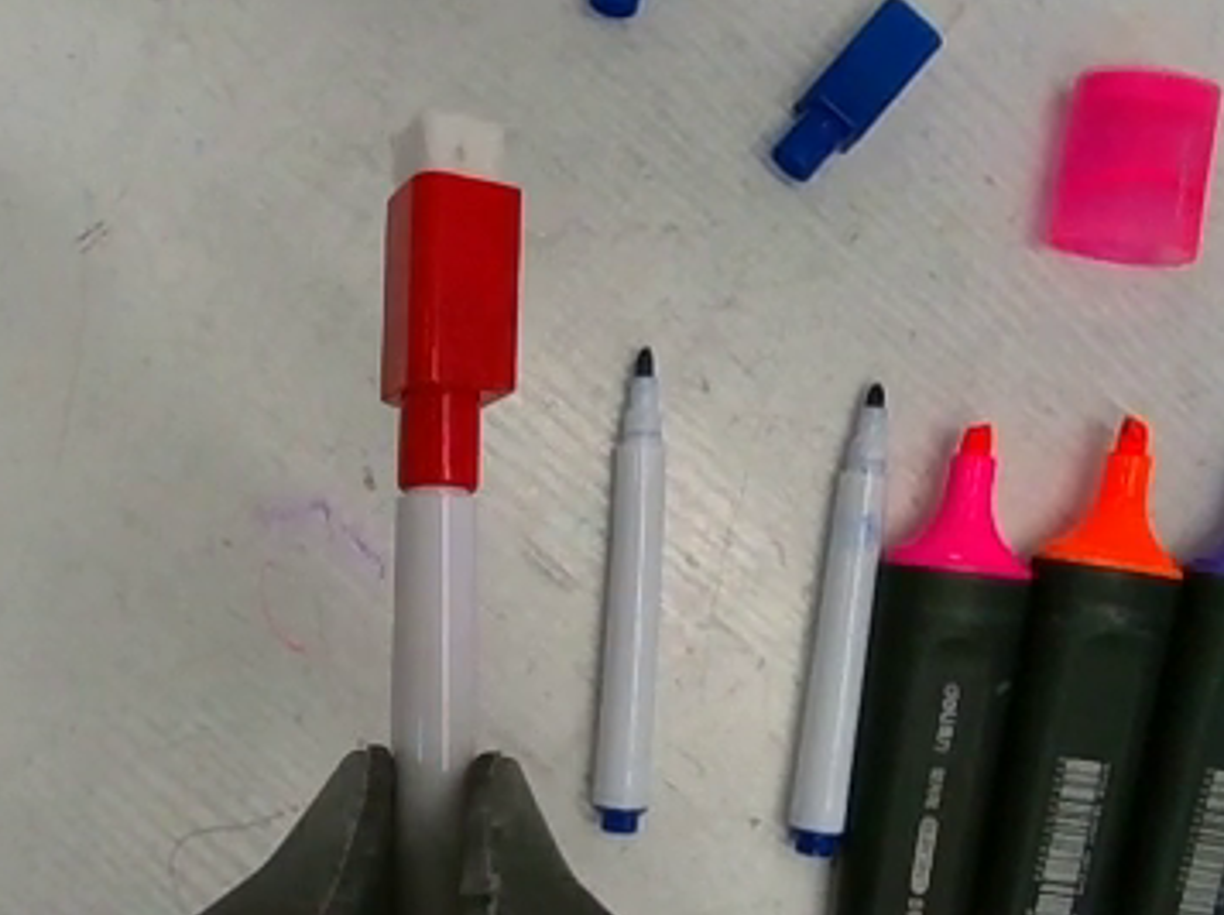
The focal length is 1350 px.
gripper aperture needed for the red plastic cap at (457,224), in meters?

0.014 metres

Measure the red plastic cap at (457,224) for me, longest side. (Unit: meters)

0.033 metres

